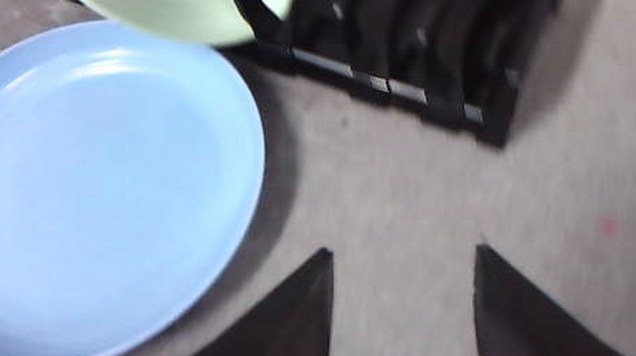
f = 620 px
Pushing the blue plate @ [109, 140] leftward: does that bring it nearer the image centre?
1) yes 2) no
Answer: 2)
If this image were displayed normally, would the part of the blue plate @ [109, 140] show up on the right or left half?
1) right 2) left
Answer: 2)
